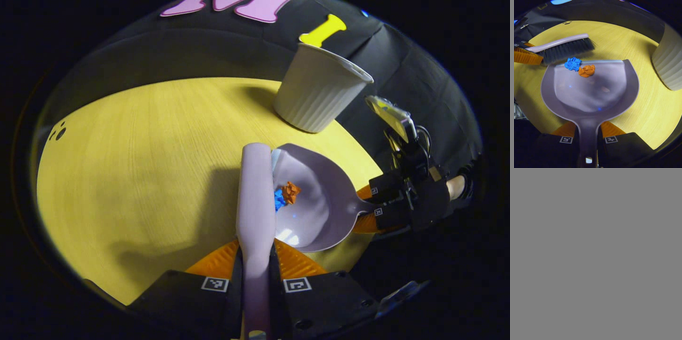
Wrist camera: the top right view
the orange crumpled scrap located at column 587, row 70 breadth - 3.8 cm
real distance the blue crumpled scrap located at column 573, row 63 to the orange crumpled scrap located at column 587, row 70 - 4.1 cm
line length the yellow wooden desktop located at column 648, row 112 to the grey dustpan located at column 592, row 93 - 15.7 cm
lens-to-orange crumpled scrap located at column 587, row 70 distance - 17.0 cm
